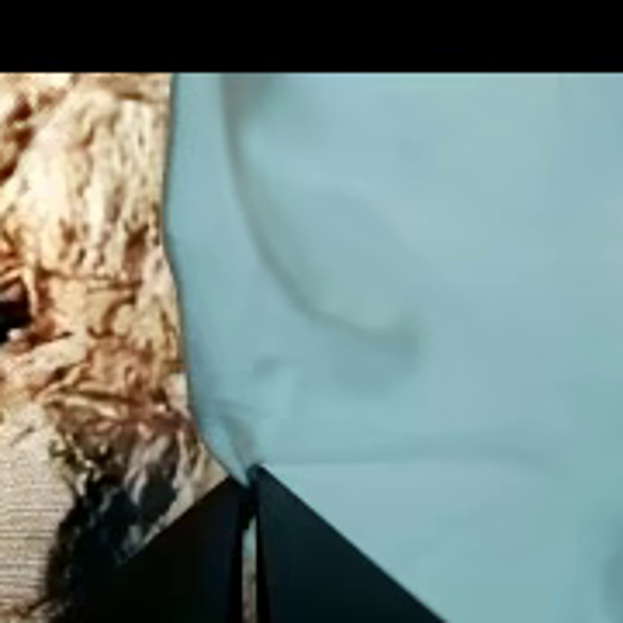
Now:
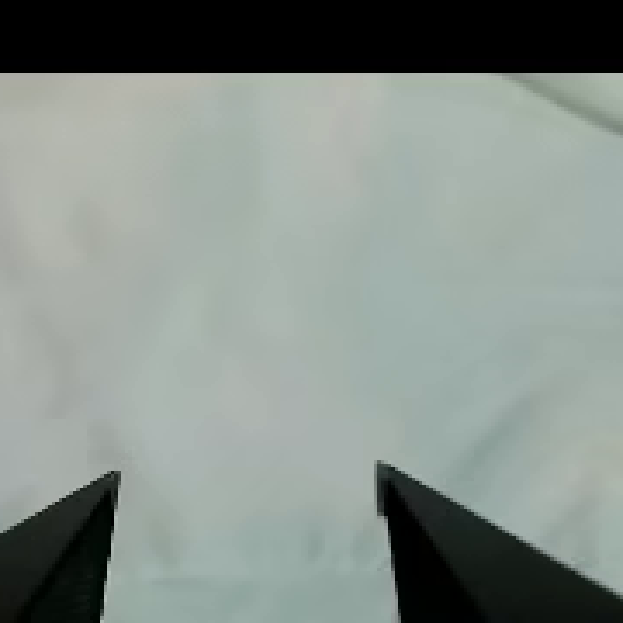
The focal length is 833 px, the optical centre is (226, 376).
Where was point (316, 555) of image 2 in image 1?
out of view
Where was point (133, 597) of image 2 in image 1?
out of view
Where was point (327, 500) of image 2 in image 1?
out of view
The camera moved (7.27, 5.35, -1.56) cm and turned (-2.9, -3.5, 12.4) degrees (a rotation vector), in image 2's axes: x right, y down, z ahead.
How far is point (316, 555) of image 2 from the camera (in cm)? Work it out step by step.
Match in image 1: out of view, so can't triangulate
Depth ≈ 30.5 cm
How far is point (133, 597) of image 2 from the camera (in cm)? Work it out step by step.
Match in image 1: out of view, so can't triangulate
Depth ≈ 27.7 cm
